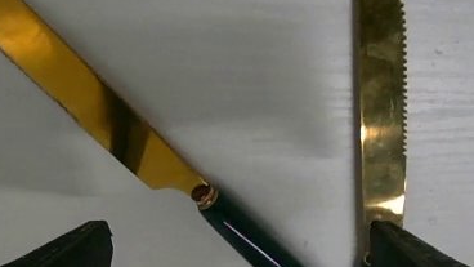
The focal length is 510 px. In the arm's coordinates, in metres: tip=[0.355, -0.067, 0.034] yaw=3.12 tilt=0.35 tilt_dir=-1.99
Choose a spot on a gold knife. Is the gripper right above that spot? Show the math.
Gold knife: at (383, 93)
Where the gripper would land: (230, 198)
Offset right in the picture: about 0.047 m
Offset up in the picture: about 0.033 m
Picture right, in the arm's axes = (cos(yaw), sin(yaw)) = (cos(3.12), sin(3.12)) = (-1.000, 0.022)
Picture up, in the arm's axes = (-sin(yaw), cos(yaw)) = (-0.022, -1.000)
Move = offset right * picture right + offset up * picture up = 0.047 * (-1.000, 0.022) + 0.033 * (-0.022, -1.000) = (-0.048, -0.032) m
New position = tip + move = (0.355, -0.067) + (-0.048, -0.032) = (0.307, -0.099) m
Length of the move = sqrt((-0.048)^2 + (-0.032)^2) = 0.058 m
Lined up (within 0.02 m)? 0.058 >= 0.02, so no
